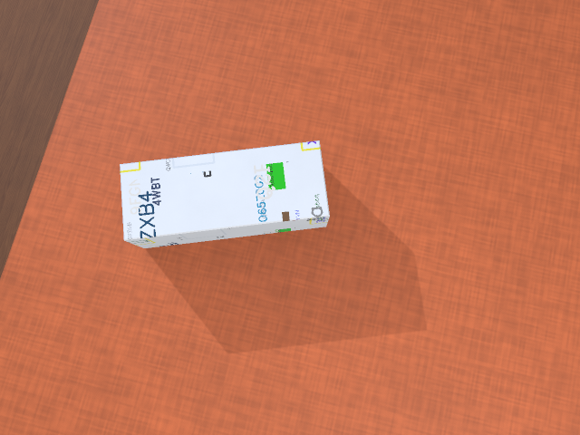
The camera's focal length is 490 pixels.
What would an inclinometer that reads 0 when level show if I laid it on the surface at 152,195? 0°
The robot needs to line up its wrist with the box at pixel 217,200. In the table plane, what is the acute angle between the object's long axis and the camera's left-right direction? 7°
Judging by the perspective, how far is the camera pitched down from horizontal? 79°
